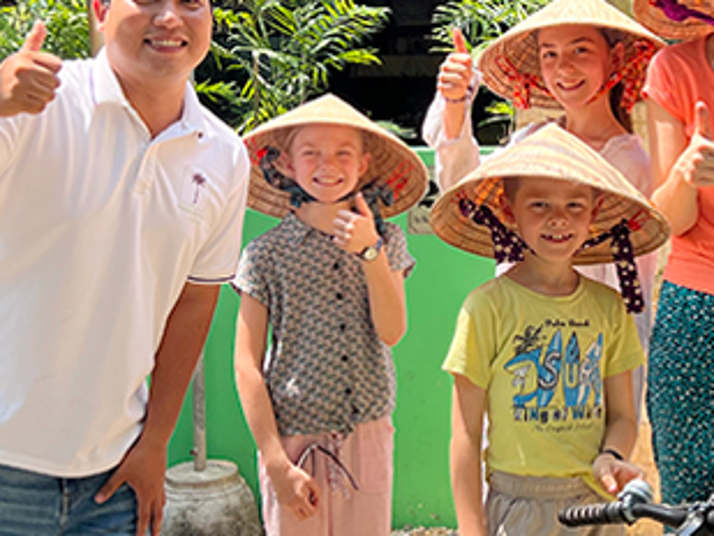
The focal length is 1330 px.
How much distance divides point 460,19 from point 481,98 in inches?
62.2

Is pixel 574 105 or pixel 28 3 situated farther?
pixel 28 3

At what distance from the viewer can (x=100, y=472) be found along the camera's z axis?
2.51 m

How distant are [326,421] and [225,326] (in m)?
2.04

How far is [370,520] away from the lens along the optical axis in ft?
10.1

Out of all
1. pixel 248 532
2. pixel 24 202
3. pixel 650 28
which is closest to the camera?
pixel 24 202

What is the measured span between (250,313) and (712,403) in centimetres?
104

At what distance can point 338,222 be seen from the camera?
2.81 meters

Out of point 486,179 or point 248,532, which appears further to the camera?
point 248,532

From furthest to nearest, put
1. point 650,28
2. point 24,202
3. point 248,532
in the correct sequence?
point 248,532 > point 650,28 > point 24,202

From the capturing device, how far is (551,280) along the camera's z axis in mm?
2683

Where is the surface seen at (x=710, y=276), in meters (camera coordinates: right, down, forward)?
(0.73, 0.02, 2.68)

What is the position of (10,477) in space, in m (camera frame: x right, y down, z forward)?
(-0.60, 0.37, 2.44)

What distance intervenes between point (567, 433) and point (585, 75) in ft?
2.97

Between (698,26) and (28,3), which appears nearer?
(698,26)

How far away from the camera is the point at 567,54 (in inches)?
121

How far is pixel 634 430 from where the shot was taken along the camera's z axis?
264cm

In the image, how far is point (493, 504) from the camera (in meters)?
2.64

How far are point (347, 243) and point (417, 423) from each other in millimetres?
2198

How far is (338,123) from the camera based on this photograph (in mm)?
2964

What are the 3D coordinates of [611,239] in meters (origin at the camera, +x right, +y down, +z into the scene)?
(0.53, -0.06, 2.76)

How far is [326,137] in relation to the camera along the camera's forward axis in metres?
3.01

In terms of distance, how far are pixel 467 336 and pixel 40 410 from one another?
80 centimetres
